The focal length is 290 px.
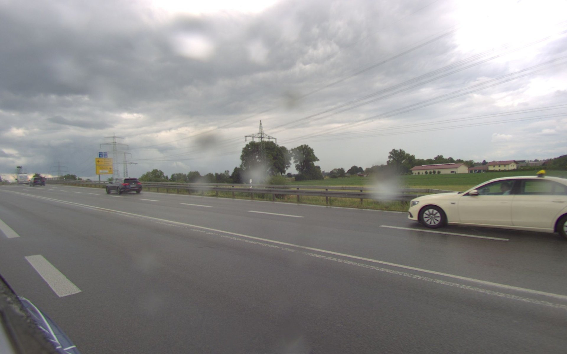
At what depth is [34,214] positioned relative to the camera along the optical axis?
13346 mm

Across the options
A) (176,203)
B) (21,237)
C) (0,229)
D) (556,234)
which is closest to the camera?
(556,234)

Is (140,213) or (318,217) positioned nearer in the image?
(318,217)

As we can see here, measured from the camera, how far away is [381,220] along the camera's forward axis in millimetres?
9810

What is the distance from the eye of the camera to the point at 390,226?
860cm

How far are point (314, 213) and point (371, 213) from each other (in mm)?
2194

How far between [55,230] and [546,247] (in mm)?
13025

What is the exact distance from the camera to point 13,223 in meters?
10.6

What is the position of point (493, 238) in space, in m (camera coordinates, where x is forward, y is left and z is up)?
(7.28, -5.29, -1.50)

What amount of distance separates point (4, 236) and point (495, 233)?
13008mm

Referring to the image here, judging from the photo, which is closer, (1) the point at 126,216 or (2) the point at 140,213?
(1) the point at 126,216

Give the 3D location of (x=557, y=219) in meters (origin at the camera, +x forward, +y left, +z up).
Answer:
(6.54, -6.18, -0.94)

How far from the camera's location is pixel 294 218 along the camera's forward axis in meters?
10.5

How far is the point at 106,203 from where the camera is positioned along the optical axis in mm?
18581

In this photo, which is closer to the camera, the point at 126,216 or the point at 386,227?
the point at 386,227

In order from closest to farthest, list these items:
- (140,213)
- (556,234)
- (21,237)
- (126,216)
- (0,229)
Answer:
(556,234) < (21,237) < (0,229) < (126,216) < (140,213)

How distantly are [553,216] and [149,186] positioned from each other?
84.0ft

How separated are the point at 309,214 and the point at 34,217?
11.4m

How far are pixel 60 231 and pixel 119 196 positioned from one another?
18.1 meters

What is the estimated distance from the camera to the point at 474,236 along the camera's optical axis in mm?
7394

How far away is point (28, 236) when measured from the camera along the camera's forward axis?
801 centimetres

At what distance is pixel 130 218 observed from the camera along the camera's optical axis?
11370 millimetres

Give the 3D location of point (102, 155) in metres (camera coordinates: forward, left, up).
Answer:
(45.90, 27.50, 3.03)
